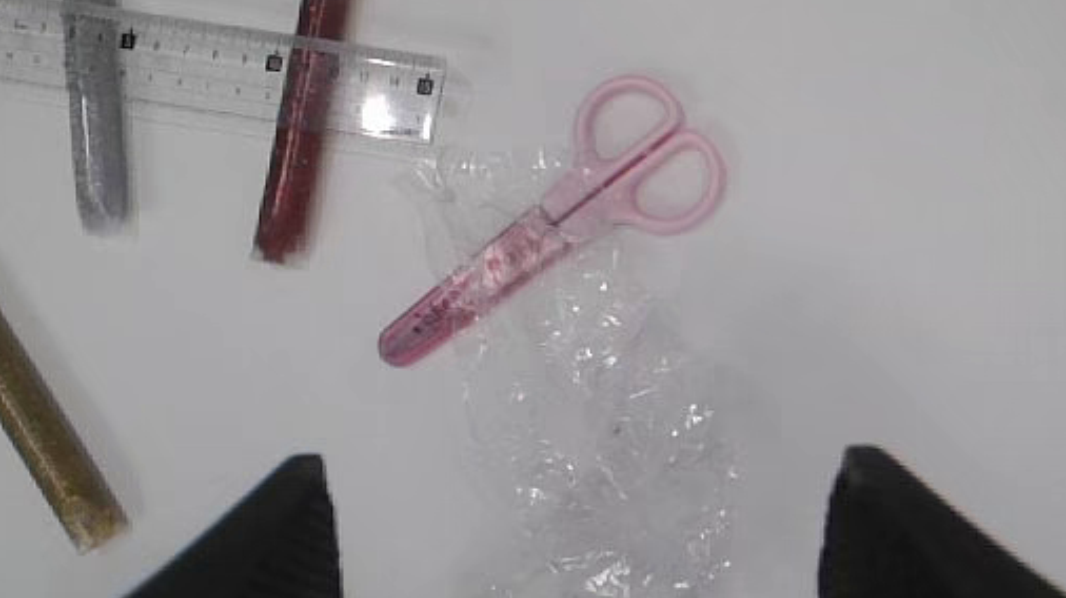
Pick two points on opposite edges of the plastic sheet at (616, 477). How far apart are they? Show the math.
Actual span ≈ 7.7 cm
Endpoints: (481, 468), (731, 485)
Apparent span = √((731 - 481)² + (485 - 468)²) = 251 px
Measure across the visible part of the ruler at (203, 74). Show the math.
Actual span ≈ 2.9 cm
Endpoints: (198, 111), (211, 23)
Apparent span = √((211 - 198)² + (111 - 23)²) = 89 px
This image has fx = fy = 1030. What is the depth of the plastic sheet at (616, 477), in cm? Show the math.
Distance = focal length · actual span / apparent span = 1030 · 7.7 / 251 = 31.6 cm
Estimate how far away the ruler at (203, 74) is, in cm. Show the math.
Distance = focal length · actual span / apparent span = 1030 · 2.9 / 89 = 33.6 cm
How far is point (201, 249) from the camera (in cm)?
34.2
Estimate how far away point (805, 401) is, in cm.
31.4
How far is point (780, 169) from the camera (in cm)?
32.2
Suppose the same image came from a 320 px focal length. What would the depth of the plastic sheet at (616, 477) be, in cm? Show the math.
Distance = focal length · actual span / apparent span = 320 · 7.7 / 251 = 9.8 cm
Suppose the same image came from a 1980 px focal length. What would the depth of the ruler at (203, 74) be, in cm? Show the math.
Distance = focal length · actual span / apparent span = 1980 · 2.9 / 89 = 64.5 cm
